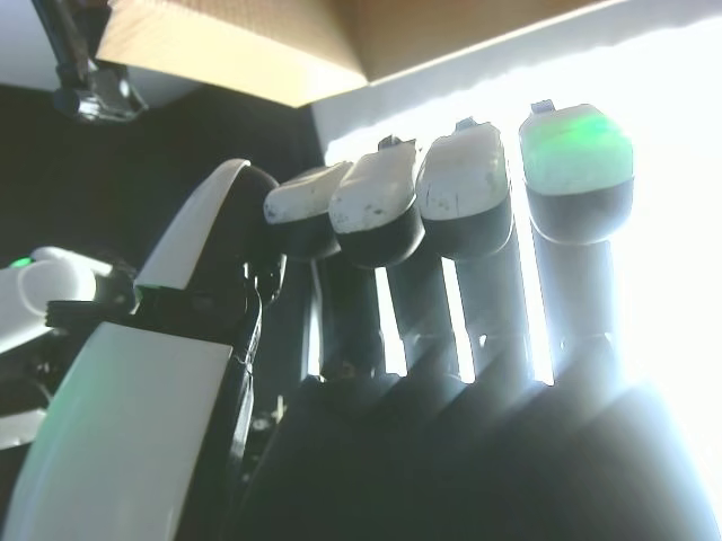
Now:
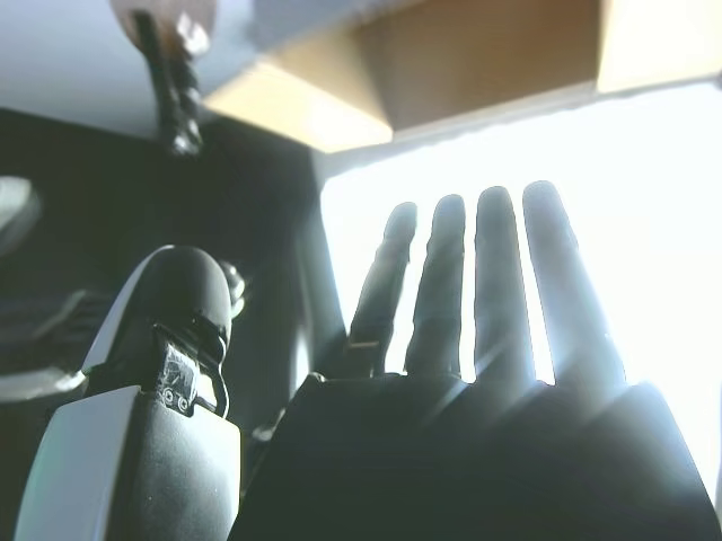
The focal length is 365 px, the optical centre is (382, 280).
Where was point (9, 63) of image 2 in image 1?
out of view
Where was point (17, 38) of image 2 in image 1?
out of view
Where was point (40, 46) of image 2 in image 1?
out of view
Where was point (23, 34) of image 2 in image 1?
out of view
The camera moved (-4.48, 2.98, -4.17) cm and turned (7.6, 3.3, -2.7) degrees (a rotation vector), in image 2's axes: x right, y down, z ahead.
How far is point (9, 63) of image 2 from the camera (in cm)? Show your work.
In image 1: out of view, so can't triangulate
Estimated depth ≈ 32.8 cm
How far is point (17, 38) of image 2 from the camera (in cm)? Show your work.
In image 1: out of view, so can't triangulate
Estimated depth ≈ 29.8 cm
